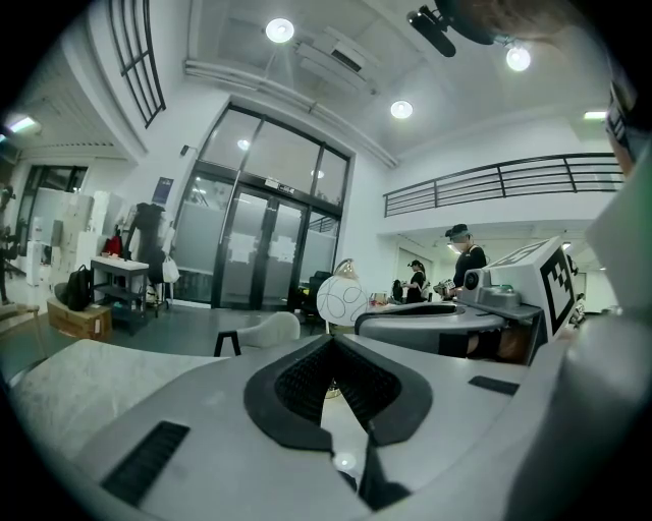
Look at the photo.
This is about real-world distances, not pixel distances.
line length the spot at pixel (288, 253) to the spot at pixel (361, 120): 3.73 m
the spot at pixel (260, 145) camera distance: 2.77 m
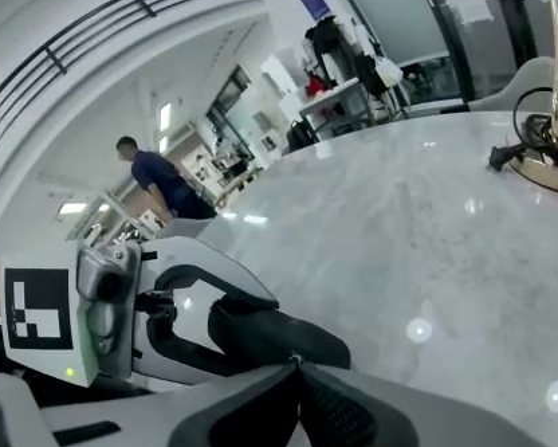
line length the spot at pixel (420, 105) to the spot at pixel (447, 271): 3.33 m
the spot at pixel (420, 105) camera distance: 2.33 m
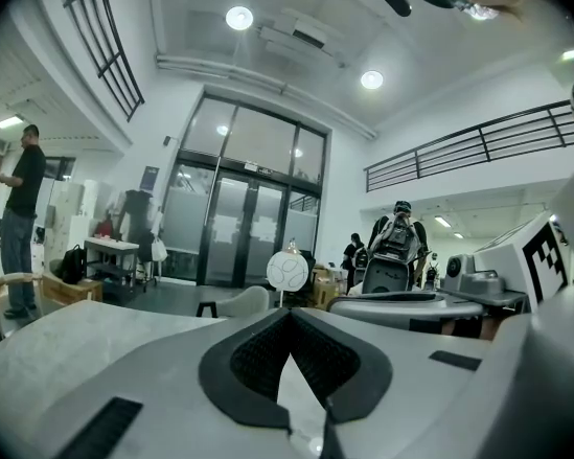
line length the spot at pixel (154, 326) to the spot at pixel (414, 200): 3.96 m
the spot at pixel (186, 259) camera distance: 2.82 m
